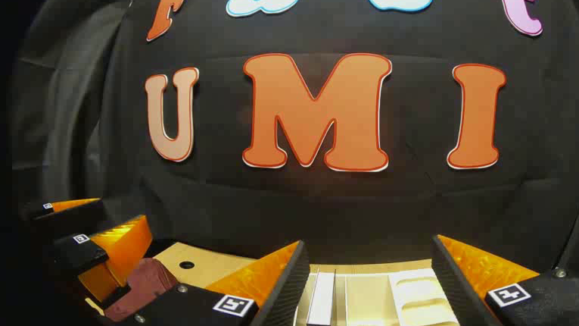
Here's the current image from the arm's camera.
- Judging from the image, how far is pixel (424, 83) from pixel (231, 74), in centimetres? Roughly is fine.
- 51 cm
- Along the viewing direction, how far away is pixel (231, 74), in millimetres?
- 615 mm
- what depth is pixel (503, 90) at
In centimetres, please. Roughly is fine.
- 43 cm
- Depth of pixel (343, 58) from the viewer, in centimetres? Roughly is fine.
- 52 cm
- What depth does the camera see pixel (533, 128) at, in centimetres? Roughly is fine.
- 42 cm
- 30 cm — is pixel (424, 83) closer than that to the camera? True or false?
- False
